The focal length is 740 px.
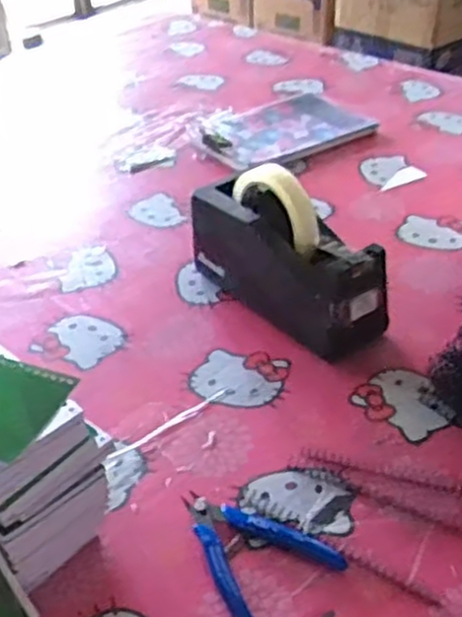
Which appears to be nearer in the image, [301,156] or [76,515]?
[76,515]

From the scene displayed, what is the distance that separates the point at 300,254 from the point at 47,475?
31.2 cm

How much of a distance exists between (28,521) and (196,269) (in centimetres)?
37.8

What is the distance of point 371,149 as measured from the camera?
38.79 inches

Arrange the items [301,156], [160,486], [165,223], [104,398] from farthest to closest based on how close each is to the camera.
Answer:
[301,156] > [165,223] > [104,398] > [160,486]

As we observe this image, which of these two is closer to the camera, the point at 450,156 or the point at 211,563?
the point at 211,563

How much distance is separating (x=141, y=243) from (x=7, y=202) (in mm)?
219

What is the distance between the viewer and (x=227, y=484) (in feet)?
1.78

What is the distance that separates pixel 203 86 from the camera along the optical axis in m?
1.20

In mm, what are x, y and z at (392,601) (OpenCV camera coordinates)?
(104, 190, 462)

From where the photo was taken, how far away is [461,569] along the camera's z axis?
483mm

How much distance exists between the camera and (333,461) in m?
0.55

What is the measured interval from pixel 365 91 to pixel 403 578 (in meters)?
0.82

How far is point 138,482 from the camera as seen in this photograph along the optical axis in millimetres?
548

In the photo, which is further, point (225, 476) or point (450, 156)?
point (450, 156)

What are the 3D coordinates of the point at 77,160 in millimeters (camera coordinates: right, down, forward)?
(-207, -194, 1015)

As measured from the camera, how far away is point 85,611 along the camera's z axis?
18.12 inches

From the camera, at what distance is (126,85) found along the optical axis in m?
1.23

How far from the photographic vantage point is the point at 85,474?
46.8cm

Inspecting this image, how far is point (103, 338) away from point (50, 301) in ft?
0.29

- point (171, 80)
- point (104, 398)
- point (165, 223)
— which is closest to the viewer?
point (104, 398)

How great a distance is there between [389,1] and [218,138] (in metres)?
1.27

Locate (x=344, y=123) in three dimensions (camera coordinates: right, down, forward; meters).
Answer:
(0.152, -0.246, 1.053)
